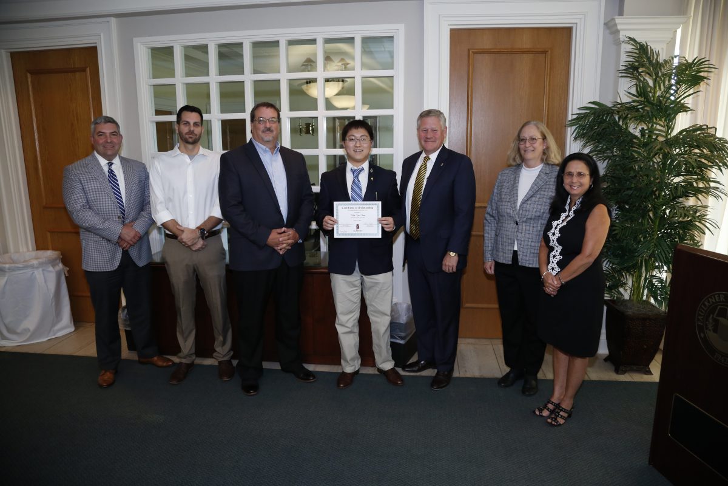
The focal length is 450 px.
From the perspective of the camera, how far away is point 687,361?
1.88m

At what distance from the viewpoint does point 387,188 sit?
280cm

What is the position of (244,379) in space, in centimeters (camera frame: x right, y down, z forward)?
(-77, 87, 290)

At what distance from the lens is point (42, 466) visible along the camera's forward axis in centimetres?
218

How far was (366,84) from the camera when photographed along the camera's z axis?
11.9 feet

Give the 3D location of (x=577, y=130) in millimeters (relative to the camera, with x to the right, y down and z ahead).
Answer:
(1459, -768, 3086)

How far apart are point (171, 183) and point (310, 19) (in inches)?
68.3

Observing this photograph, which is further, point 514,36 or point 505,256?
point 514,36

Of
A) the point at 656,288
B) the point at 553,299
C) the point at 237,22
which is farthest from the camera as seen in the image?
the point at 237,22

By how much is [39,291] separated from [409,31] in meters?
3.68

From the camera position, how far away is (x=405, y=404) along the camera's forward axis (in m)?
2.70

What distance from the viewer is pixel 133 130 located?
3910 millimetres

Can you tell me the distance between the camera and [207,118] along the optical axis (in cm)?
383

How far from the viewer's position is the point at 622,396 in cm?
278

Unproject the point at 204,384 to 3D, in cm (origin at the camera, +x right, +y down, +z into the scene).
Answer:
(-105, 93, 298)

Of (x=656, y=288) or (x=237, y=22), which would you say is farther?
(x=237, y=22)

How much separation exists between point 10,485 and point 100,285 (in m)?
1.25

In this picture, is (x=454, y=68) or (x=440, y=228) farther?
(x=454, y=68)

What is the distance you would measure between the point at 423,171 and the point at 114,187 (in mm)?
2052

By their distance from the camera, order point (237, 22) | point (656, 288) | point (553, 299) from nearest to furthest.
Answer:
point (553, 299) → point (656, 288) → point (237, 22)

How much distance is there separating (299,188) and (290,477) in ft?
5.39

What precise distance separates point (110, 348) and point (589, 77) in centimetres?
390

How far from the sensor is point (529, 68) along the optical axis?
3.45 meters
